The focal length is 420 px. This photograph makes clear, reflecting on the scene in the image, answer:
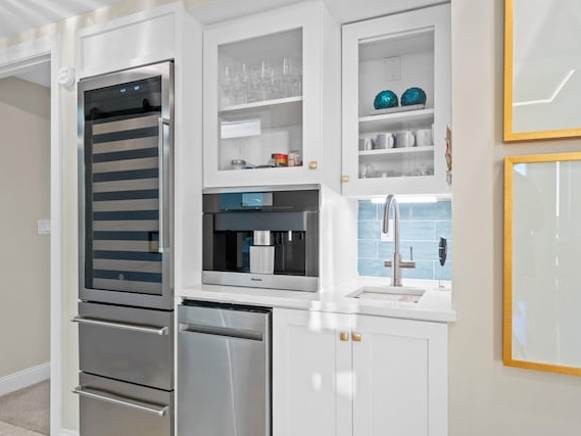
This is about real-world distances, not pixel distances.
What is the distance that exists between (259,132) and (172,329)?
1.08 m

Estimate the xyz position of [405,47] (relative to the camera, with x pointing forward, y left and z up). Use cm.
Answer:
(207, -57, 84)

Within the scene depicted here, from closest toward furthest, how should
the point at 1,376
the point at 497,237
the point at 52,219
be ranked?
the point at 497,237
the point at 52,219
the point at 1,376

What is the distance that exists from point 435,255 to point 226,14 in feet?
5.38

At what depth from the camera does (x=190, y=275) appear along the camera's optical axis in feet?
6.85

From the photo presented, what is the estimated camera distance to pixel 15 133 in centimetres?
327

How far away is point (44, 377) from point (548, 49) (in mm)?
4028

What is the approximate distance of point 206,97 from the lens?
2.17 metres

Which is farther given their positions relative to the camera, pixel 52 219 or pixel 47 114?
pixel 47 114

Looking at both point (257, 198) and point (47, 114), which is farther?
point (47, 114)

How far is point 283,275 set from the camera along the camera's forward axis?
2033 millimetres

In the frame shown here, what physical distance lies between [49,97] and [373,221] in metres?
3.01

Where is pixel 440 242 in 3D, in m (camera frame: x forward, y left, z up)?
(2.09, -0.74, -0.12)

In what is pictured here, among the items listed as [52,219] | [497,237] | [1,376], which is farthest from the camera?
[1,376]

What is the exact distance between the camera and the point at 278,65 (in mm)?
2103

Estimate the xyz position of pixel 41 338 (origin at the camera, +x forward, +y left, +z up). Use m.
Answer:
(3.46, 2.08, -1.00)

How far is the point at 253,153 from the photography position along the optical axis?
219cm

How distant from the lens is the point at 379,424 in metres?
1.59

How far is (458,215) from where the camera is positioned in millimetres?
1546

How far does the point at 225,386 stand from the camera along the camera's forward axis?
1.85m

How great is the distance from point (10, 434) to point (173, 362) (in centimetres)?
140

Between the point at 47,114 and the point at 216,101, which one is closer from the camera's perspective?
the point at 216,101

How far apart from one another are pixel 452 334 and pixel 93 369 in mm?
1812
